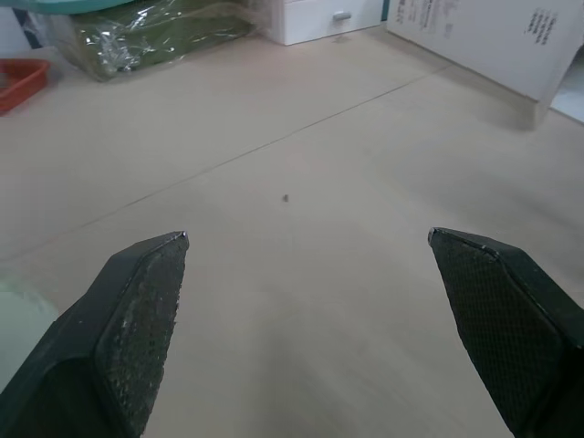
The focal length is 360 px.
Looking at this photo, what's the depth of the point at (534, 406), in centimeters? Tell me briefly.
The point at (534, 406) appears at a camera distance of 6.3 centimeters.
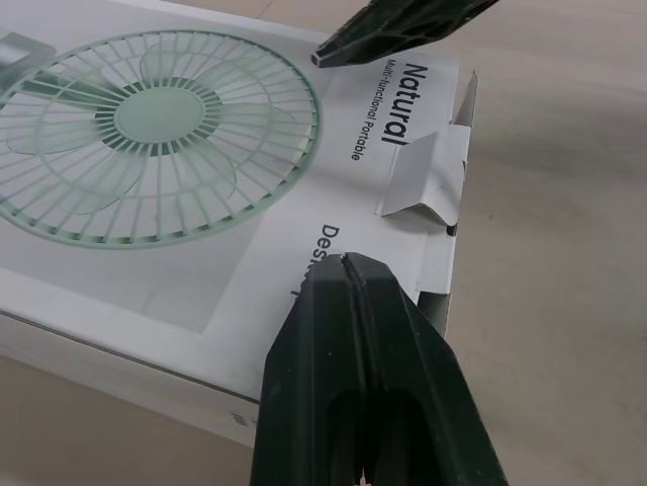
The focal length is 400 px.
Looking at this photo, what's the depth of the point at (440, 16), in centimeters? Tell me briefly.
The point at (440, 16) appears at a camera distance of 11.2 centimeters.
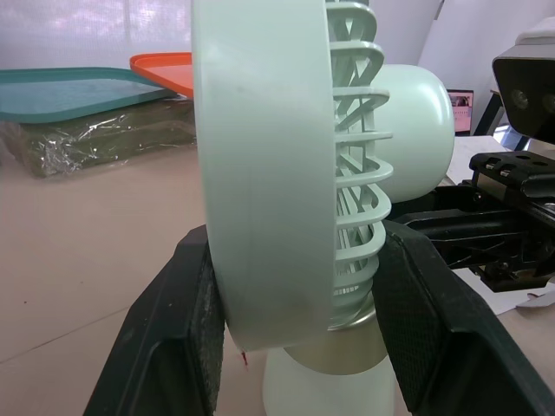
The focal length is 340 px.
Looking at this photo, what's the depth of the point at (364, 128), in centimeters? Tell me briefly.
The point at (364, 128) appears at a camera distance of 8.1 centimeters.
